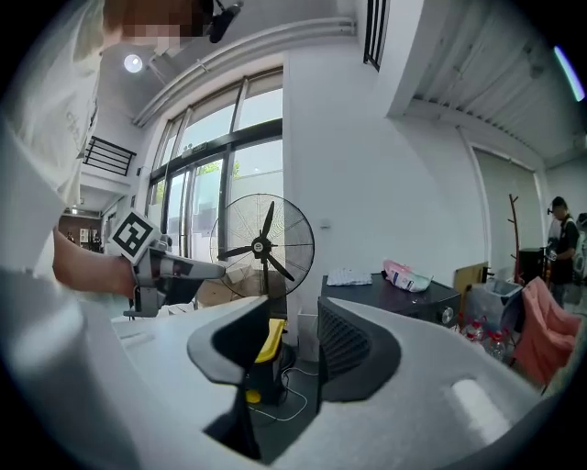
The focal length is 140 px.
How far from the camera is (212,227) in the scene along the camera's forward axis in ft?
5.86

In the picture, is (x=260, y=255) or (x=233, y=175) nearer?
(x=260, y=255)

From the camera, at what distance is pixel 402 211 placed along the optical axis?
3.285ft

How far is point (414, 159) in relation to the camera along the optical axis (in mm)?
978

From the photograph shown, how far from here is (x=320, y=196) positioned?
1171mm

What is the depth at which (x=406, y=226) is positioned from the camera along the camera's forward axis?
0.99m

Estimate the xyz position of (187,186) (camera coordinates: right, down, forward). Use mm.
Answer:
(-1802, -761, 1949)

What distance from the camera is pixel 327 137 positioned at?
1.17 metres

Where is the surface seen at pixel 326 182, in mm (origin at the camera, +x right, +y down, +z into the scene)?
(281, -436, 1163)

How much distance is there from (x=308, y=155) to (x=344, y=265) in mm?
1046

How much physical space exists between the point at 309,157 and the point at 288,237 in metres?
0.79

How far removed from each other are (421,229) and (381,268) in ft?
1.64

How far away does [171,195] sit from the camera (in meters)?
2.07

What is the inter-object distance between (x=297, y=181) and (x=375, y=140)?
2.806ft

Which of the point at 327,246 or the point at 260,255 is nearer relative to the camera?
the point at 260,255

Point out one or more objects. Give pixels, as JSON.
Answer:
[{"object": "round knob", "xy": [447, 316]}]

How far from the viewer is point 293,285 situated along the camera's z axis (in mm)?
930

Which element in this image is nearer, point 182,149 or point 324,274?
point 324,274
